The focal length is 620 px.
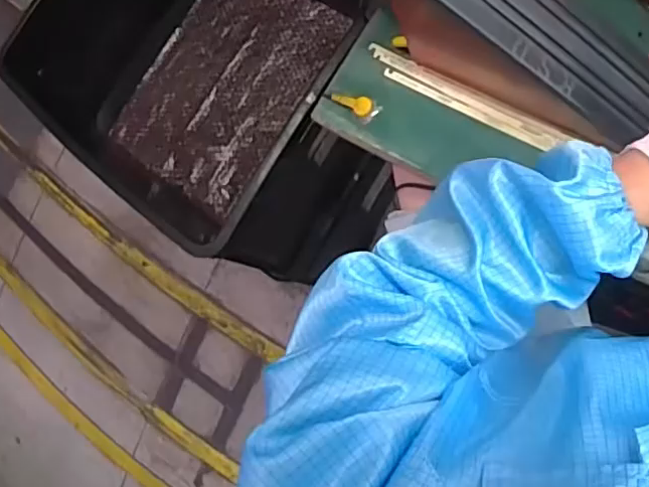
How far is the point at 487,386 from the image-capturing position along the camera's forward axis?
32.4cm

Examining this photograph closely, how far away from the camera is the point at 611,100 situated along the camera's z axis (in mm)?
416

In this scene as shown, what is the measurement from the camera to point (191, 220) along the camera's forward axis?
3.545ft

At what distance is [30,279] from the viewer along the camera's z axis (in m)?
1.695

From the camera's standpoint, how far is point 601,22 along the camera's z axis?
1.388 feet

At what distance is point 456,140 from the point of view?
1.708 feet
